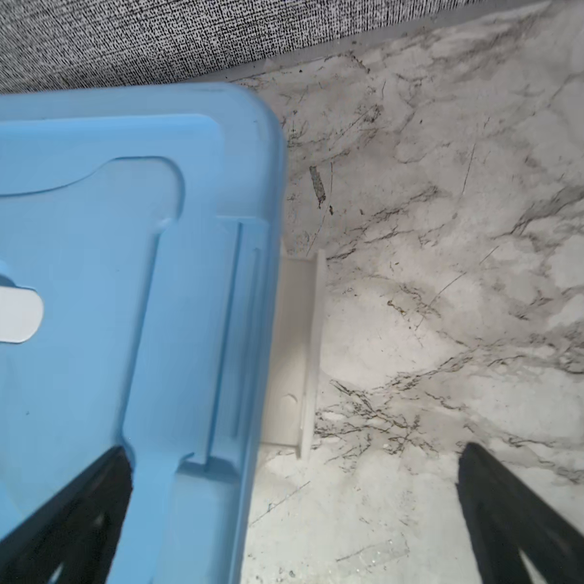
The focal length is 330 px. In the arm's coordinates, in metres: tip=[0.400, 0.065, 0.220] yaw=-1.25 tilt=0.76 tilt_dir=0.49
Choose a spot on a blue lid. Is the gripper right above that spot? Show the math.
Blue lid: pixel (105, 199)
Where the gripper would land: (323, 409)
Error right in the picture ≈ -0.094 m
Error up in the picture ≈ 0.105 m
Picture right, in the arm's axes = (cos(yaw), sin(yaw)) = (cos(-1.25), sin(-1.25)) = (0.315, -0.949)
Picture up, in the arm's axes = (-sin(yaw), cos(yaw)) = (0.949, 0.315)
Move = error right × picture right + error up × picture up = -0.094 × (0.315, -0.949) + 0.105 × (0.949, 0.315) = (0.070, 0.122) m
Target = tip + move = (0.400, 0.065) + (0.070, 0.122) = (0.470, 0.187) m
Distance to move = √(0.070² + 0.122²) = 0.141 m
Lined up (within 0.02 m)? 0.141 ≥ 0.02, so no
